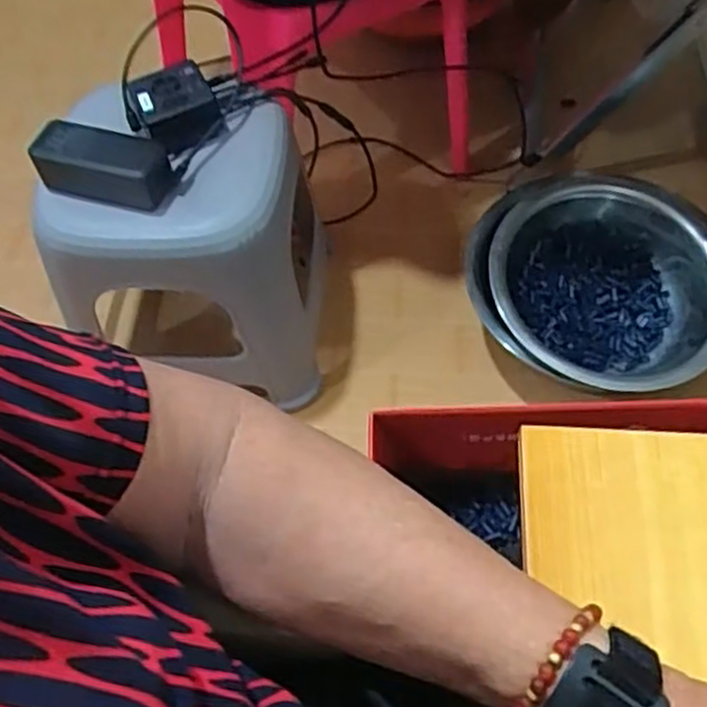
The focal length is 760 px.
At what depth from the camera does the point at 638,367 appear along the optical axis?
0.96 meters

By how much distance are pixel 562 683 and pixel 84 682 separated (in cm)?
16.5

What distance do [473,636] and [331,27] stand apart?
2.479ft

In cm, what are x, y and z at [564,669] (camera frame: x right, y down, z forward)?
(7.7, 11.5, 27.8)

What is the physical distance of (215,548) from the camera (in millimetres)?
325

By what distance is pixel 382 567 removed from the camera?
11.96 inches

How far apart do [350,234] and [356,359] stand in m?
0.23

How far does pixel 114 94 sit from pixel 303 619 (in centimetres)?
70.6

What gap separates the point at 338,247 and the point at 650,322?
446 mm

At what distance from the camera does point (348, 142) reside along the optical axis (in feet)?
3.99

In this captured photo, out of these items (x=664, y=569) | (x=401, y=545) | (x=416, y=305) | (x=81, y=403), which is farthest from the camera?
(x=416, y=305)

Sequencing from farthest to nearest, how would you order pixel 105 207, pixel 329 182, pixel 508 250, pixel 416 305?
pixel 329 182 > pixel 416 305 > pixel 508 250 > pixel 105 207

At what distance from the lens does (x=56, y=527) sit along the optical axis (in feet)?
0.87

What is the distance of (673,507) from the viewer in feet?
1.22

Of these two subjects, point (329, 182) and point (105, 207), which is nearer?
point (105, 207)

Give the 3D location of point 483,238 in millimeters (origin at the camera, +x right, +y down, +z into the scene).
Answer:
(168, -148, 981)

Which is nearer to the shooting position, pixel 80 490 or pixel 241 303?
pixel 80 490

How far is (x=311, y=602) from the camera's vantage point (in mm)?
317

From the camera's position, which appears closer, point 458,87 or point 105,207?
point 105,207

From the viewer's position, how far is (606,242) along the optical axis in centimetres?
103.6

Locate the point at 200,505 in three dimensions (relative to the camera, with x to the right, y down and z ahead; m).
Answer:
(-0.064, 0.063, 0.318)

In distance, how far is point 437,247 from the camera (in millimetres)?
1145

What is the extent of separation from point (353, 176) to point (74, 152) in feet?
1.74
